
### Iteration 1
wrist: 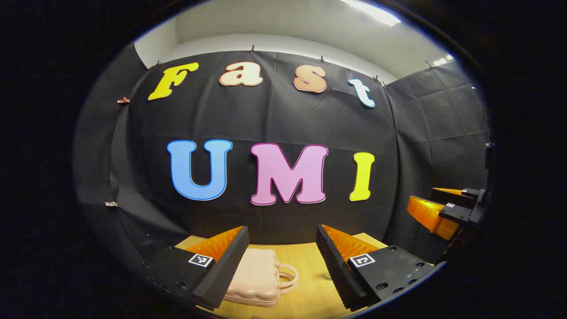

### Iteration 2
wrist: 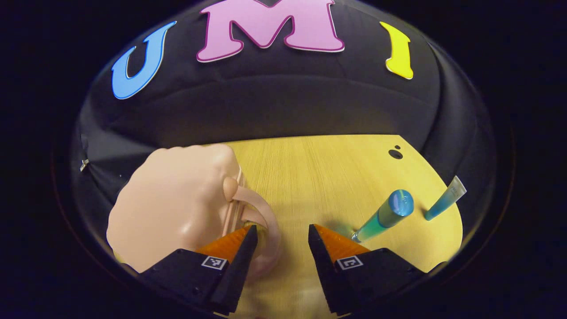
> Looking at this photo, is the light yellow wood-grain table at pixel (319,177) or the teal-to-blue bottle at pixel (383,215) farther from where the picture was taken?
The light yellow wood-grain table.
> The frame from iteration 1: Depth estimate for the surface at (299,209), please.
Close to 652 millimeters.
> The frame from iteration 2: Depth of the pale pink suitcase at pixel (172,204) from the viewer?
It's 114 millimeters away.
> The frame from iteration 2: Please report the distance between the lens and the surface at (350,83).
Depth: 303 millimeters.
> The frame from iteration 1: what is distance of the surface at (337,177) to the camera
It's roughly 671 millimeters from the lens.
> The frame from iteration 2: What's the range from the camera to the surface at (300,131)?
The depth is 449 millimeters.
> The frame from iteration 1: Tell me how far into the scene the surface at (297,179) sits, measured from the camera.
It's 646 millimeters away.
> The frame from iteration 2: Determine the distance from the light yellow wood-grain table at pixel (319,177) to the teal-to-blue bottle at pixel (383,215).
That's roughly 217 millimeters.
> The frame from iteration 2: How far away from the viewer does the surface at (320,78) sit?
Depth: 300 millimeters.
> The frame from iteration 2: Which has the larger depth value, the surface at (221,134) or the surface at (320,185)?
The farther one is the surface at (221,134).
